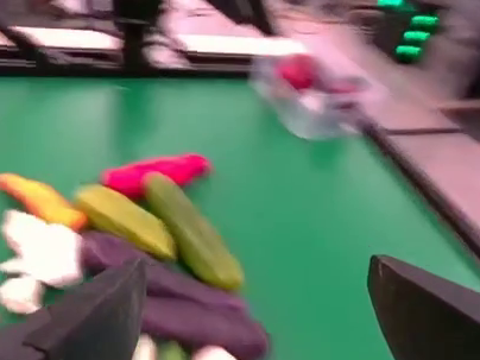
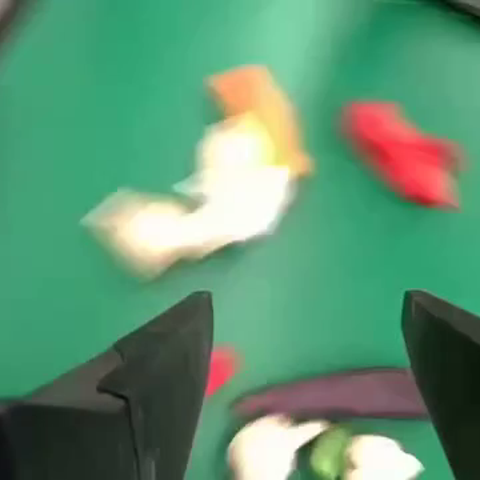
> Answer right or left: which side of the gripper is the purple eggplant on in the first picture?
left
